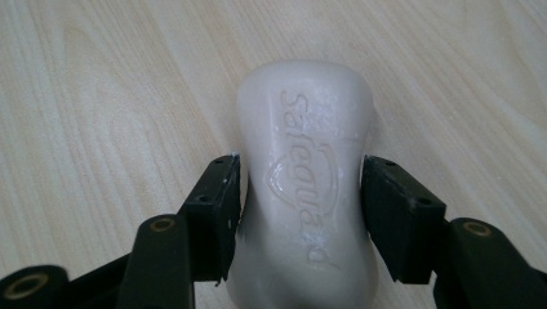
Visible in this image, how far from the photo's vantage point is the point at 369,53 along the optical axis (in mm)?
131

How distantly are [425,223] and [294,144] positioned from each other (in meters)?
0.04

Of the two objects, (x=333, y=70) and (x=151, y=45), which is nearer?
(x=333, y=70)

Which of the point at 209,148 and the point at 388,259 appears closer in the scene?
the point at 388,259

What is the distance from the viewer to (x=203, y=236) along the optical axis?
0.07m

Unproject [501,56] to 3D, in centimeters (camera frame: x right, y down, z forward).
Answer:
(10.8, -4.7, 13.2)

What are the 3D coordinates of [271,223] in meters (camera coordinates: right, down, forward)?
(0.000, 0.020, 0.079)

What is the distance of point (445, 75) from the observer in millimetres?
130

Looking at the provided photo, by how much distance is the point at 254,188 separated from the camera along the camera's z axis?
0.276ft

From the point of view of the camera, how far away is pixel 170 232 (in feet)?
0.20

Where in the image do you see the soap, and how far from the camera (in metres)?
[307, 179], 0.081 metres

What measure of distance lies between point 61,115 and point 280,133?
0.10m

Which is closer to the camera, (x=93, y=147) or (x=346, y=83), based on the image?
(x=346, y=83)

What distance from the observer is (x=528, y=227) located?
119 millimetres

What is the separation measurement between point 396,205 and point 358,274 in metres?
0.02

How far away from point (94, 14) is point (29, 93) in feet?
0.15

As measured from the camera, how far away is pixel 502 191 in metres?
0.12

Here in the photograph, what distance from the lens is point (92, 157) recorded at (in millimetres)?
121
